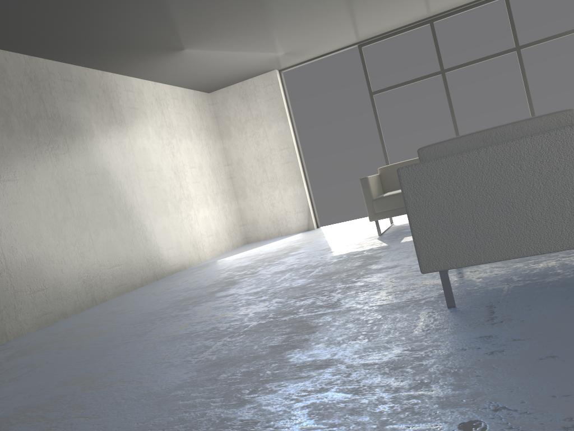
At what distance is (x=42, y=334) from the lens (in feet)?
12.8

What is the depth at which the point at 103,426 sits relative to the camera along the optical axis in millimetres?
1634

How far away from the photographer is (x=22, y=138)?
451 centimetres

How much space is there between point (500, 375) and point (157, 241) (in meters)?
5.13

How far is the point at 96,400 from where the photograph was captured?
1922 mm

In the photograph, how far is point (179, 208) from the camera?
6535 millimetres

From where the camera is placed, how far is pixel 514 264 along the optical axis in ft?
7.98

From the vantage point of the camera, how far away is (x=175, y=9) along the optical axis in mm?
4554

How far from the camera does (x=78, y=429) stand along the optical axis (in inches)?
65.7

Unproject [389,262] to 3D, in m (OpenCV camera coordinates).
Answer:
(0.68, 0.31, 3.29)

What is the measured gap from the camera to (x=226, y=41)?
576cm

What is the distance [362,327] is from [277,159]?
586cm

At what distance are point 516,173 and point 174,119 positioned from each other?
5.72m

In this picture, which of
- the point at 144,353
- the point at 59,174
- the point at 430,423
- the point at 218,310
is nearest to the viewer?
the point at 430,423

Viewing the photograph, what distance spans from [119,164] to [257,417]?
4.75m

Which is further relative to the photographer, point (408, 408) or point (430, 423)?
point (408, 408)

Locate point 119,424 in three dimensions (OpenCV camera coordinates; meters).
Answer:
(-0.55, 0.68, 1.62)

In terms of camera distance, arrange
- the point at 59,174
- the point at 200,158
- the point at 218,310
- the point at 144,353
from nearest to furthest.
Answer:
1. the point at 144,353
2. the point at 218,310
3. the point at 59,174
4. the point at 200,158

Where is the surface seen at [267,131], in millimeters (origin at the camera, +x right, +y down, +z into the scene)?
(-309, -1308, 7708)

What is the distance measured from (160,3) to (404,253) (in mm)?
3007

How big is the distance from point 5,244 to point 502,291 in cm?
384

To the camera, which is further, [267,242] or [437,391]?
[267,242]

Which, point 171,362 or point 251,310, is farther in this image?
point 251,310
